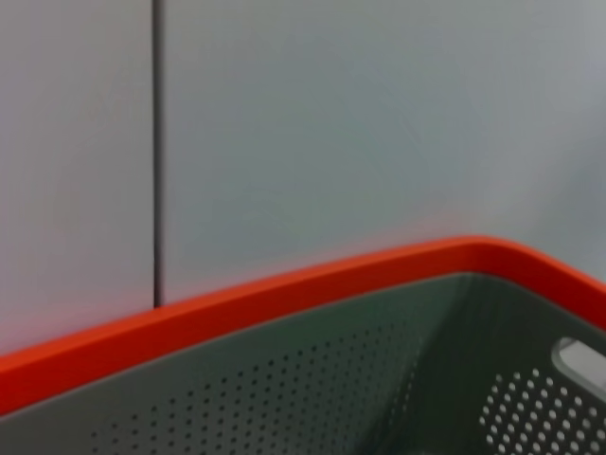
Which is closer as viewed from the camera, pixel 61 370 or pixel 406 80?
pixel 61 370

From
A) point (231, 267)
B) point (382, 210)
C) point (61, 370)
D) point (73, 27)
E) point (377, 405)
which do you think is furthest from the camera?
point (377, 405)

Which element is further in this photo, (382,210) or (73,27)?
(382,210)

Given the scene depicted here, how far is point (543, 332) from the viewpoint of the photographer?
0.379 m

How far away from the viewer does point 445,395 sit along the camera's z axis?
429 millimetres

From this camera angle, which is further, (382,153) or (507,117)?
(507,117)

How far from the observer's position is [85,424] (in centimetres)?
27.5

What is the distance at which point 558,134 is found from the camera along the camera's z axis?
0.415 meters

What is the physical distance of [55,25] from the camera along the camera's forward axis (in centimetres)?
19.3

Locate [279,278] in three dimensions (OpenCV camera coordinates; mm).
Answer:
(-9, 25, 314)

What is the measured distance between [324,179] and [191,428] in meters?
0.155

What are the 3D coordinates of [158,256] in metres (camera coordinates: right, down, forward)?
(-0.063, 0.011, 0.264)

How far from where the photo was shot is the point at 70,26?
0.642 feet

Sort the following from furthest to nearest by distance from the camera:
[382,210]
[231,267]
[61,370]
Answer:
[382,210] → [231,267] → [61,370]

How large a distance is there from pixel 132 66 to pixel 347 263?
172 mm

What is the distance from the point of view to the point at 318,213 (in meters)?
0.310

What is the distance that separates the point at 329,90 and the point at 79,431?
0.655ft

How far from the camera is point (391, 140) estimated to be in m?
0.316

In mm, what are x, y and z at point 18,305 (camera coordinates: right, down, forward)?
(-112, 30, 235)

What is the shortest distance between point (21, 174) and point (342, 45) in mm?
147

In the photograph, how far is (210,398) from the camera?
1.039 ft

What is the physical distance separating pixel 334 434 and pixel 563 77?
286mm
